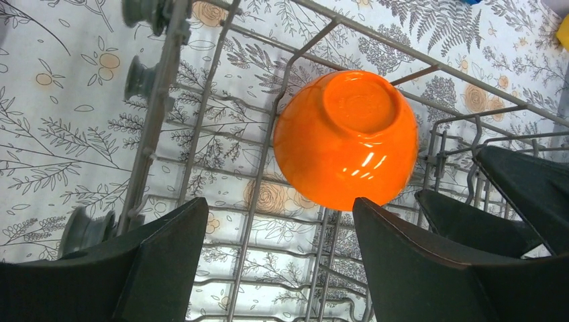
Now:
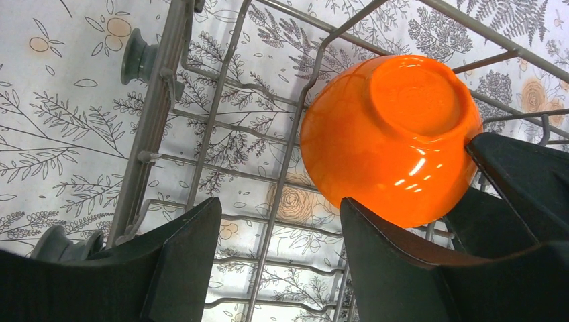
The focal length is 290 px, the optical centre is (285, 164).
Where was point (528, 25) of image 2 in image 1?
[465, 35]
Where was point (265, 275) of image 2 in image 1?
[246, 263]
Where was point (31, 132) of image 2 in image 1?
[40, 151]
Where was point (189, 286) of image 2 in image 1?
on the gripper
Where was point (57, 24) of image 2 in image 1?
[58, 62]
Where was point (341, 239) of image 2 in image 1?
[313, 228]
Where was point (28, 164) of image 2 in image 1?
[38, 178]
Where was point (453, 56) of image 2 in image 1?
[401, 65]
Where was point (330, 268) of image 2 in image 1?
[303, 252]
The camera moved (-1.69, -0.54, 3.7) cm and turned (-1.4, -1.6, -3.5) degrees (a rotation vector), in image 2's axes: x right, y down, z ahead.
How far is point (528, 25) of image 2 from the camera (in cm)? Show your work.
In image 1: (465, 35)
Lens distortion: small
Without the rotation = (465, 35) rotated by (1.4, 1.6, 3.5) degrees = (487, 36)
Shift in x = 487 - 528 = -41 px
Pixels from centre = 487 - 285 = 202 px
Depth = (focal length * move right - pixels from centre * move ahead) / shift = (290 * (-1.69) - 202 * 3.7) / (-41) = (-490.1 - 747.4) / (-41) = -1237.5 / (-41) = 30.2 cm
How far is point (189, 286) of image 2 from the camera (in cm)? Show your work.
In image 1: it moves with the camera, so can't triangulate
Estimated depth: about 9.8 cm
